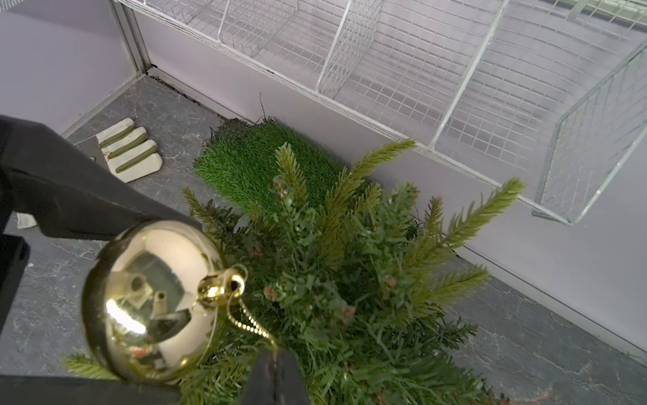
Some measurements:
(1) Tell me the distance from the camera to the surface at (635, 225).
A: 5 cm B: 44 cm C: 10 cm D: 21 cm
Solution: B
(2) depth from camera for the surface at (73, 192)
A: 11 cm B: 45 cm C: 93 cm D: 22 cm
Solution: A
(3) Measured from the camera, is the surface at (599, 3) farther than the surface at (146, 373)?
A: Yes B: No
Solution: A
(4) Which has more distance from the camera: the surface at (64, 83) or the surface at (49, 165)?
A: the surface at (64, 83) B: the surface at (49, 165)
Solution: A
